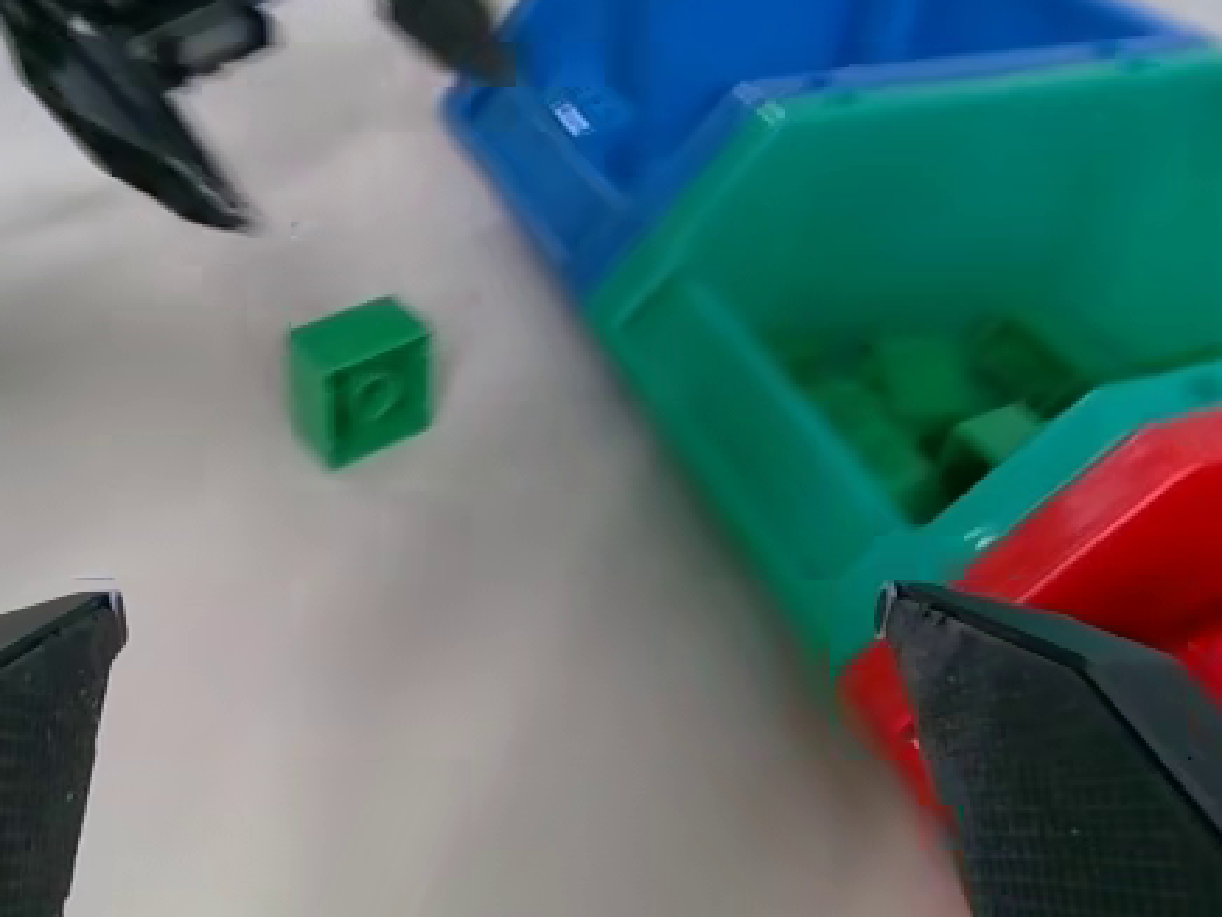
<question>I'm curious how wide the green block is.</question>
<answer>I'd put it at 3.7 cm.</answer>
<question>the depth at the green block?</question>
<answer>Approximately 27.4 cm.</answer>
